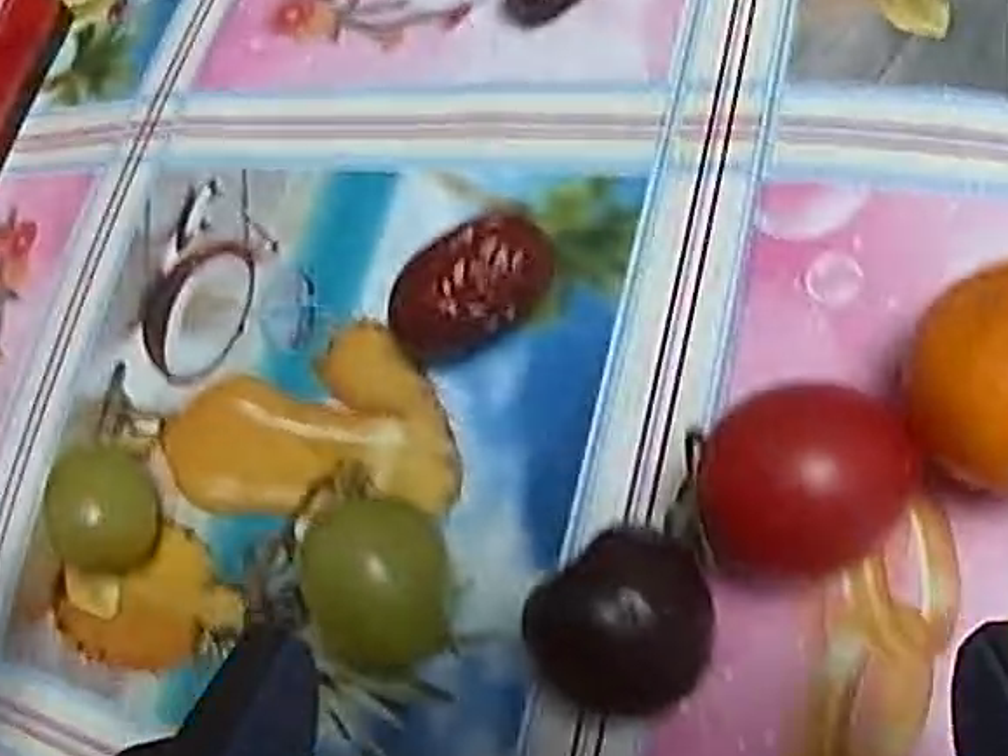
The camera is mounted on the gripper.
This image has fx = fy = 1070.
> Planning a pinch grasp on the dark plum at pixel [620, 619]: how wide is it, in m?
0.03 m
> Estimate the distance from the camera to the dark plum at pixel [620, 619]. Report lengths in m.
0.15 m
